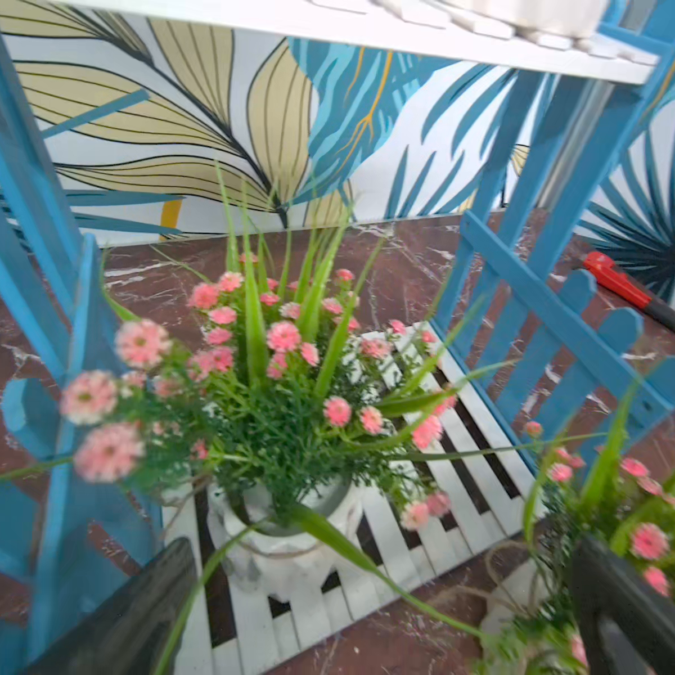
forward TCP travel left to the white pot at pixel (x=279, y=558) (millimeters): 61
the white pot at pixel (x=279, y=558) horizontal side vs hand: left
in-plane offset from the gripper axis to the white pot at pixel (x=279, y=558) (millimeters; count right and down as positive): [-52, 93]
